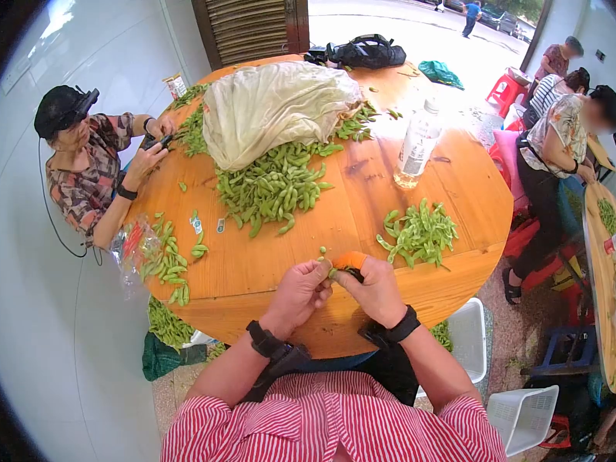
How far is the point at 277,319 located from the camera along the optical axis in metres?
0.31

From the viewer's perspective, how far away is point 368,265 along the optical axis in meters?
0.32

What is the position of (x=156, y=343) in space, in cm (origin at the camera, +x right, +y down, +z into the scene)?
(-72.3, 51.8, 84.8)

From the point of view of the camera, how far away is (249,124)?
0.46 meters

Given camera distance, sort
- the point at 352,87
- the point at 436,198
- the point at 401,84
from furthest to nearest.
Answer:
the point at 401,84 > the point at 352,87 > the point at 436,198

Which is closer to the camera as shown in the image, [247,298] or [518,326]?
[247,298]

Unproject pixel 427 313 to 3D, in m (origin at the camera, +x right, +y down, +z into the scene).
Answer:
(0.220, 0.156, 0.381)

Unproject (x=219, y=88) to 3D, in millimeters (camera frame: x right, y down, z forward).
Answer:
(-245, -378, 516)

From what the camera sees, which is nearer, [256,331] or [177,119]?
[256,331]

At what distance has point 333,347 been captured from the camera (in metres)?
0.38

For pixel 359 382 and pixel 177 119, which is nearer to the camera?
pixel 359 382

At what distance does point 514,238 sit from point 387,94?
1.08m

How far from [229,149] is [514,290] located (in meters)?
1.56

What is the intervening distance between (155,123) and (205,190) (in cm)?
32.5

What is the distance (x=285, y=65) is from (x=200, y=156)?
328mm

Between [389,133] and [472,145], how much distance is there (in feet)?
0.87

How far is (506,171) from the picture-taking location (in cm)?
89.6

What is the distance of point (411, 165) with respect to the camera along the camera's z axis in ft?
1.39

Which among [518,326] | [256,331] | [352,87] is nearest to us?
[256,331]

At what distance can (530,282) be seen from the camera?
90.3 cm

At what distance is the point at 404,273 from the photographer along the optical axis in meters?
0.41

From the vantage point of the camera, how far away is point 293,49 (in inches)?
68.16

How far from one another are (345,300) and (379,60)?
0.89 m
